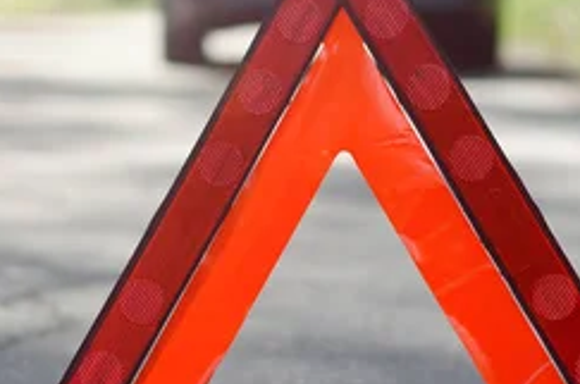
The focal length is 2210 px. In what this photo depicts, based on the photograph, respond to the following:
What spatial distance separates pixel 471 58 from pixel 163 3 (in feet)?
6.71

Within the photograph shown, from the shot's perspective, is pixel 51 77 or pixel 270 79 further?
pixel 51 77

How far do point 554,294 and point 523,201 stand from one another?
0.14 metres

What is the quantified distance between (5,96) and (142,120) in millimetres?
2092

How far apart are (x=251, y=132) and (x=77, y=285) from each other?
2832mm

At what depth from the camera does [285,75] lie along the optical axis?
3.30 m

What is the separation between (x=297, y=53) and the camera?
3.30 meters

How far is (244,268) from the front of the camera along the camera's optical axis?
10.9ft

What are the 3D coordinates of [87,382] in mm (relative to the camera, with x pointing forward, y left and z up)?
(3228, 295, -278)

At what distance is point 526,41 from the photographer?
815 inches

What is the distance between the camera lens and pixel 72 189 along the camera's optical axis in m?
8.28

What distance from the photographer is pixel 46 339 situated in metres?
5.22

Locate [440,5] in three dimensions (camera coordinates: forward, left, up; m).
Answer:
(13.11, -0.89, 1.11)

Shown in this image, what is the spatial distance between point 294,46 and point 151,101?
8821 millimetres

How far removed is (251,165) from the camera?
3286mm

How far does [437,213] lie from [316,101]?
251mm

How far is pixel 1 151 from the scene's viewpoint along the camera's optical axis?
9.56 meters

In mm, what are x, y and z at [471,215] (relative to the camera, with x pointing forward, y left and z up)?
(3219, -265, -35)

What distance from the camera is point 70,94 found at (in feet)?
42.8

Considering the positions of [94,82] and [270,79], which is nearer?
[270,79]
